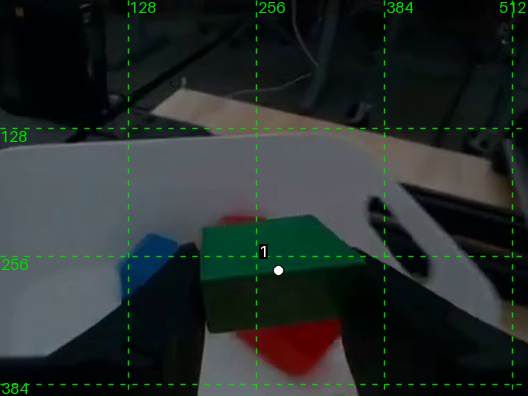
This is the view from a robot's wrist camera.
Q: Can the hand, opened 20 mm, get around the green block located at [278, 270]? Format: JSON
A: {"value": false}
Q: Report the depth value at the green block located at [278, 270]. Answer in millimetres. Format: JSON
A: {"value_mm": 89}
